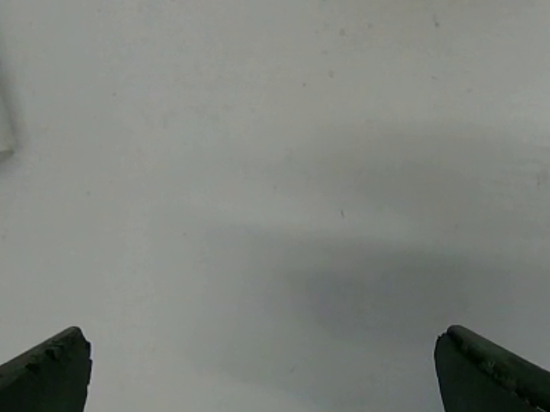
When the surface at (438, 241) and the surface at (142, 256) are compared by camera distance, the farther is the surface at (142, 256).
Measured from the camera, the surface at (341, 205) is 10.8 inches away.
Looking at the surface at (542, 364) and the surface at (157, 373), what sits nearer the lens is the surface at (542, 364).
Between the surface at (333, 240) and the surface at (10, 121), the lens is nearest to the surface at (333, 240).
